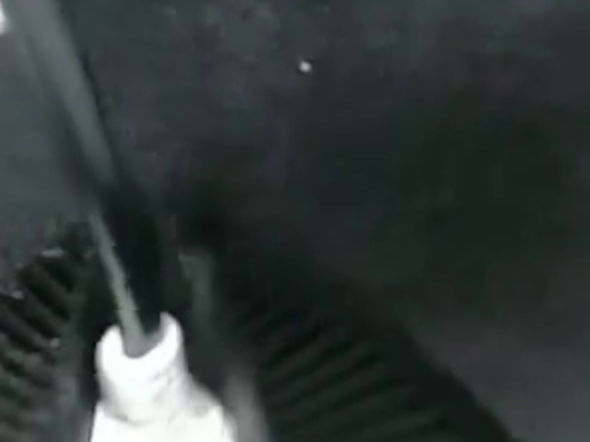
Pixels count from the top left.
Q: I need to know: is the spot at (481, 441) over 0.04 metres from the camera? (yes/no)
A: yes
Q: distance camera the spot at (567, 237)
Roughly is fine.
A: ~0.12 metres
Q: What's the z-distance of the spot at (237, 303) from the camera? Roughly is fine.
A: ~0.11 metres
